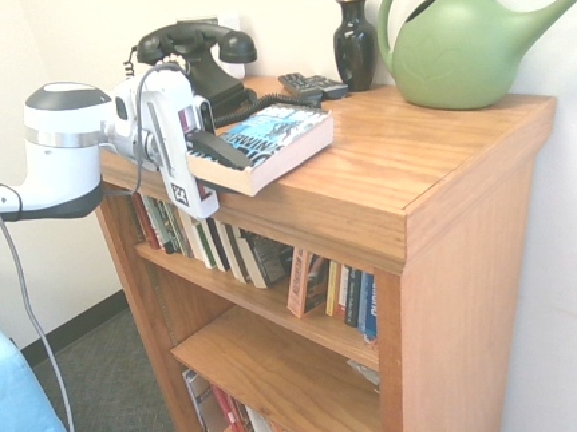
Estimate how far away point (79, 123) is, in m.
0.679
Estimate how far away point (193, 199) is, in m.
0.718
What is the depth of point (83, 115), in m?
0.681
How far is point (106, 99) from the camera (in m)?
0.711
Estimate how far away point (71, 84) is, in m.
0.708
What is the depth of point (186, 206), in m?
0.744
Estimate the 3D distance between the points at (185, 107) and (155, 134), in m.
0.065
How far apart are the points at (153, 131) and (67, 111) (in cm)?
10.7
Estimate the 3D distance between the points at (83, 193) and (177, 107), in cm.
19.3
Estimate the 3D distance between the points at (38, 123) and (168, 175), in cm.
17.3
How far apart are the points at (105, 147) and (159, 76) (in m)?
0.177
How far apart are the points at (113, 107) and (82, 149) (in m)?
0.074
